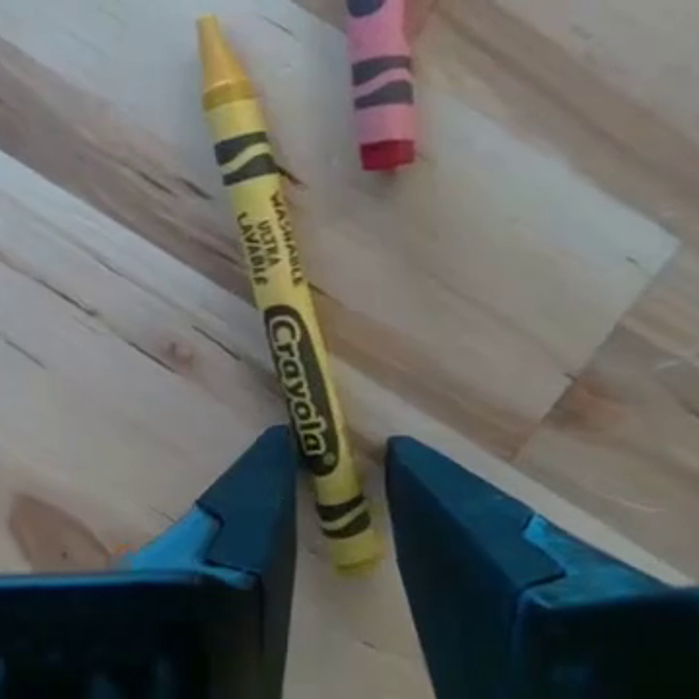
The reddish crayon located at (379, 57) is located 63 mm from the end effector's fingertips.
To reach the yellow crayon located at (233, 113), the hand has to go left.
